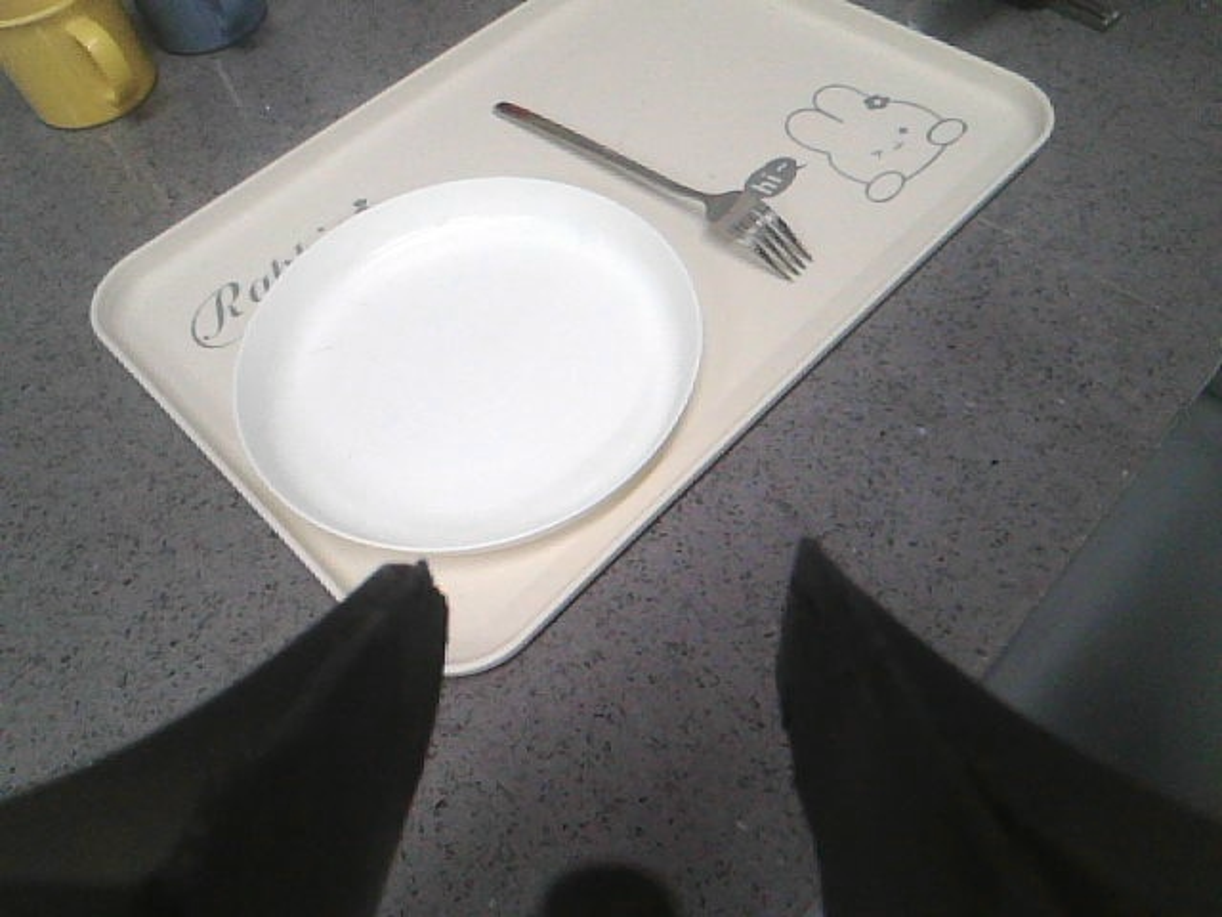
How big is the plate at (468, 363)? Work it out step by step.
True size ≈ 18.0 cm
Edge pixels: (237, 364), (697, 364)
Size in the image = 697 − 237 = 460 px
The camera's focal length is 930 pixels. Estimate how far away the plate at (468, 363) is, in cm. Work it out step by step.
Distance = focal length × true size ÷ size in the image = 930 × 18.0 ÷ 460 = 36.4 cm
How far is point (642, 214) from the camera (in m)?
0.42
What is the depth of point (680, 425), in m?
0.35
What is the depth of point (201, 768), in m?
0.07
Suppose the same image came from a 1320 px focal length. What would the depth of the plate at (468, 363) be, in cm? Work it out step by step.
Distance = focal length × true size ÷ size in the image = 1320 × 18.0 ÷ 460 = 51.7 cm
